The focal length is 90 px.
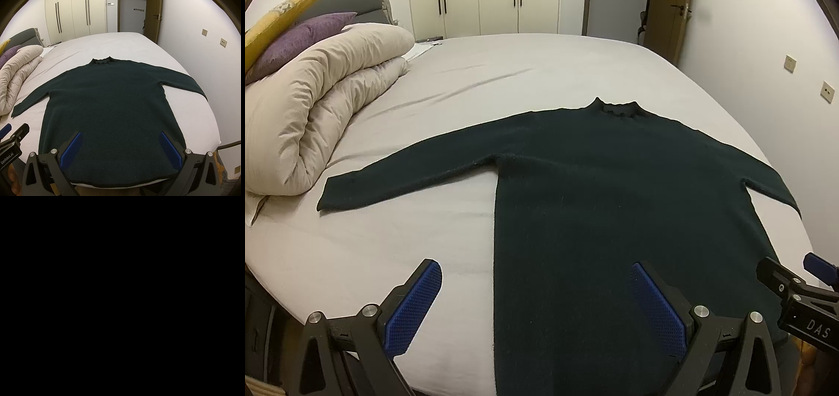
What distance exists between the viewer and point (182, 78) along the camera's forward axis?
1.279 feet

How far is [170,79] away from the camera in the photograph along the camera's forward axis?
38.0cm

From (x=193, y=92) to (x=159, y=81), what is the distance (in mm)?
186

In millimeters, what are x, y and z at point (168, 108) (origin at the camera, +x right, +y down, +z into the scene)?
(154, 13, 282)

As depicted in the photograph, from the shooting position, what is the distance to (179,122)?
0.249m

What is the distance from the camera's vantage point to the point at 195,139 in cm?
20.8

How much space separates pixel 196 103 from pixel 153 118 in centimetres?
23.6

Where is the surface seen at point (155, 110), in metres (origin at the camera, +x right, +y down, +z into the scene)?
(0.104, 0.021, 0.276)

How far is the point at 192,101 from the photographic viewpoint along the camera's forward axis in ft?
1.016

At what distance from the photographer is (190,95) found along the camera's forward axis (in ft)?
1.088

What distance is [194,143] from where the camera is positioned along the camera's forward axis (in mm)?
201

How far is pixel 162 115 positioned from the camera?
0.866ft

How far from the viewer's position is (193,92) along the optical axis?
34.6cm

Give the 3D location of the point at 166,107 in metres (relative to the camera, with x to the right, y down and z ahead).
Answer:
(0.149, 0.010, 0.284)
